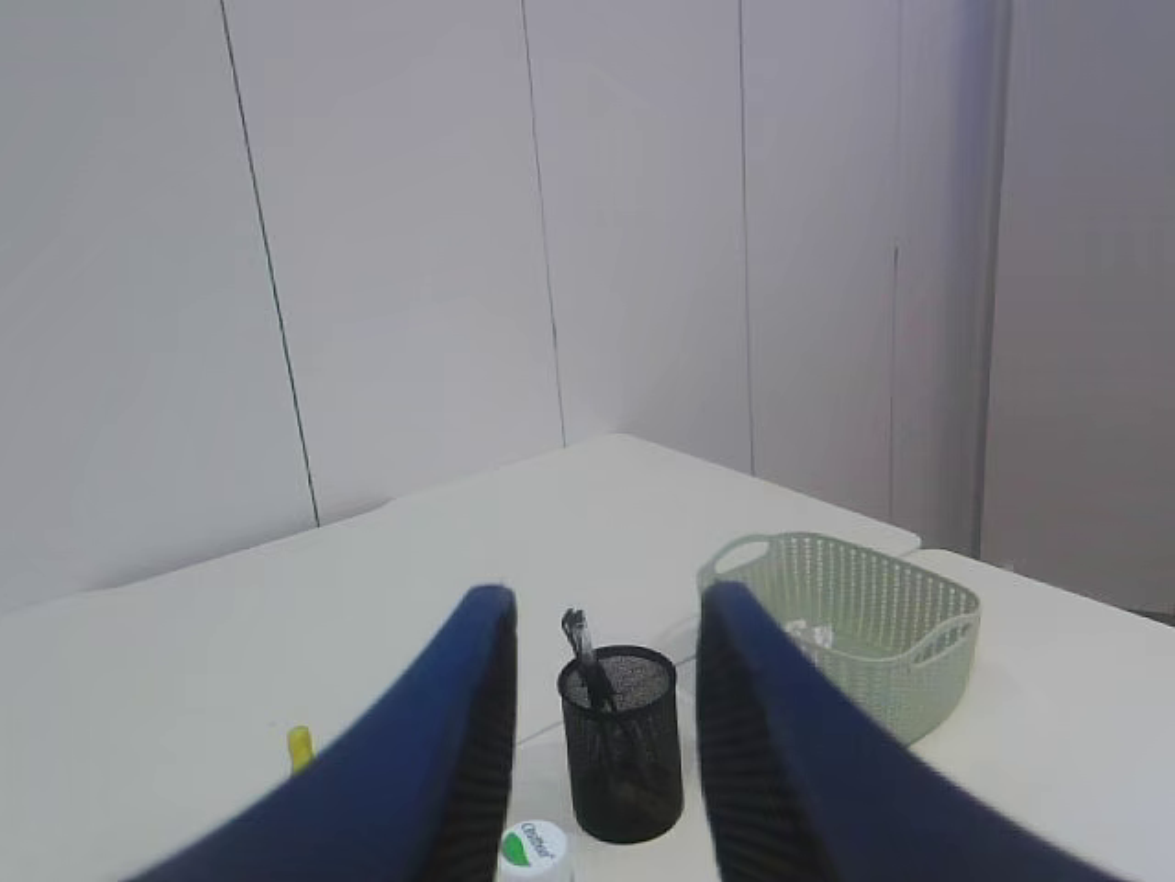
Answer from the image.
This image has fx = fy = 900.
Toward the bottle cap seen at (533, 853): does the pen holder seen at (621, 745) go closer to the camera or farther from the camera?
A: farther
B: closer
B
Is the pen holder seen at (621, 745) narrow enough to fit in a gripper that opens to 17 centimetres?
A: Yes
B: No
A
